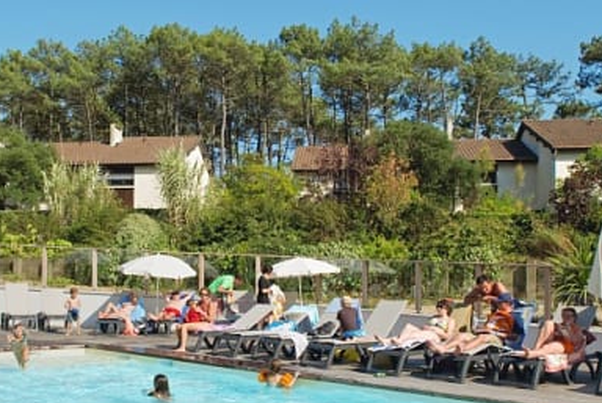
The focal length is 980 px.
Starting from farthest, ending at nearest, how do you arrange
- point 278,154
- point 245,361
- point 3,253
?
point 278,154
point 3,253
point 245,361

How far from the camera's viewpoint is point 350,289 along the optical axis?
16843 millimetres

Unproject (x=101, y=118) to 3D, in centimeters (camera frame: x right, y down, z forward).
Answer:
(-1209, -503, 5870)

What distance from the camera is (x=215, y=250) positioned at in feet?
85.0

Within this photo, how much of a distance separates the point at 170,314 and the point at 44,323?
8.56 ft

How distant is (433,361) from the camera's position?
12605mm

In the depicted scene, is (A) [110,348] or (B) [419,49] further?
(B) [419,49]

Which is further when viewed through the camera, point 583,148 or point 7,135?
point 7,135

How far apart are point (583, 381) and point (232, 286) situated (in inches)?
303

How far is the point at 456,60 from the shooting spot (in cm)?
5906

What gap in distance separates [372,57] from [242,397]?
4734 cm

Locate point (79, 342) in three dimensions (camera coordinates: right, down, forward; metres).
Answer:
(-3.75, 2.39, 16.27)

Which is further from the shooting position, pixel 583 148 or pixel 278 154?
pixel 278 154

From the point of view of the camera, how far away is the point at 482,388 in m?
11.6

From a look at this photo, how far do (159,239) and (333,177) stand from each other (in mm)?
9504

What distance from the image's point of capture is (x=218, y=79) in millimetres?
56458

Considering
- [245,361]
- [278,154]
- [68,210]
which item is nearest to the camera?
[245,361]

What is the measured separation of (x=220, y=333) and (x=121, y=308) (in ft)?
11.9

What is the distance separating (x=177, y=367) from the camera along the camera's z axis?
561 inches

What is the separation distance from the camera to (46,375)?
13.8 metres

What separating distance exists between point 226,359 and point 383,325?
232 cm

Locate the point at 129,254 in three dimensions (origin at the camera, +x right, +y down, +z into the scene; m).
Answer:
(-3.81, 1.18, 21.49)

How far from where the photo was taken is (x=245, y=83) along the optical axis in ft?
185
